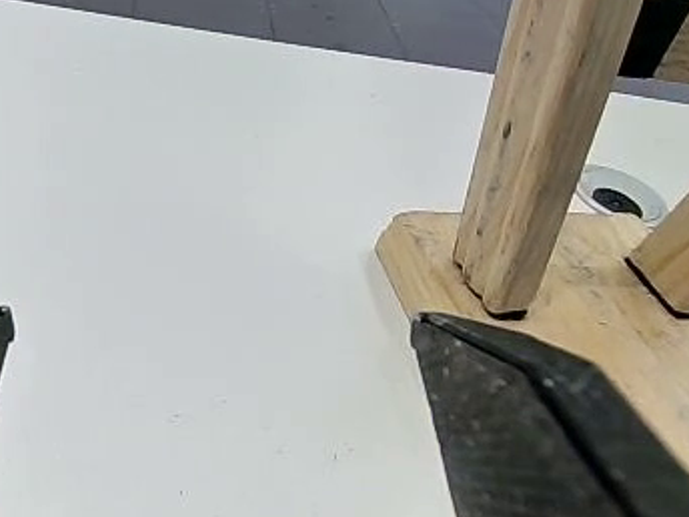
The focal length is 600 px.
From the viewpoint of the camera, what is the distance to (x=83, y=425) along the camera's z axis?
0.636ft

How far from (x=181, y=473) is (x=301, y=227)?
0.489 ft

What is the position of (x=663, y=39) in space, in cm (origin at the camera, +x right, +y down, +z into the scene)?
(9.7, -6.8, 21.9)

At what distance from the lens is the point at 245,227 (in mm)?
297

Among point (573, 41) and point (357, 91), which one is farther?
point (357, 91)

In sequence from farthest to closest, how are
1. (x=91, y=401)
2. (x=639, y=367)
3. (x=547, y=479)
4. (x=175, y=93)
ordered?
(x=175, y=93) > (x=639, y=367) > (x=91, y=401) > (x=547, y=479)

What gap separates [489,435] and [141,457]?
15.1cm

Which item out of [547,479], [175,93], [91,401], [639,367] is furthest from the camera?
[175,93]

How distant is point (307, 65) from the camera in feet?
1.421

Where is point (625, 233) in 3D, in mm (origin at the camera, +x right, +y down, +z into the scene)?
(137, -11, 340)

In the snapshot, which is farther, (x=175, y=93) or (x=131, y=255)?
(x=175, y=93)

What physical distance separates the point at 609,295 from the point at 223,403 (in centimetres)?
18.2

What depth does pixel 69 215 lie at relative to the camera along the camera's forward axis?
0.869 ft

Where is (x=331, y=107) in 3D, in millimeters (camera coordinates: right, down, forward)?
(-10, -97, 403)

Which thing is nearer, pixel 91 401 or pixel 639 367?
pixel 91 401

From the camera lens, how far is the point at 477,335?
0.086 m

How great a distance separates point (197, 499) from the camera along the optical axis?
19.1 centimetres

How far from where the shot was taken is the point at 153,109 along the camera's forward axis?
34.4cm

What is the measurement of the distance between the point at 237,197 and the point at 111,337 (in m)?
0.114

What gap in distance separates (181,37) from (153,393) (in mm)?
285

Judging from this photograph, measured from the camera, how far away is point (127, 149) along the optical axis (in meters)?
0.312

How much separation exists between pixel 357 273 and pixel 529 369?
22.6 centimetres

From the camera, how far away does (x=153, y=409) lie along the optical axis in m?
0.208
